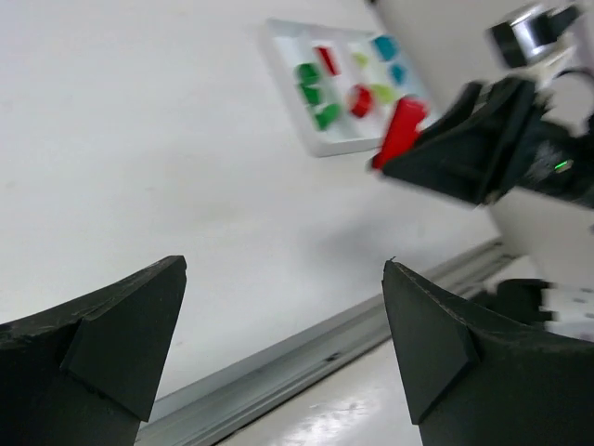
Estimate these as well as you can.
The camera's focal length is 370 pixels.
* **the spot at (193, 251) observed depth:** 0.454 m
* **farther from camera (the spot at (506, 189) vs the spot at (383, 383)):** The spot at (383, 383)
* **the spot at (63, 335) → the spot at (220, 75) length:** 0.586 m
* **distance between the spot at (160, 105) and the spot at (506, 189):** 0.449 m
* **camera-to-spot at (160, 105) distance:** 0.515 m
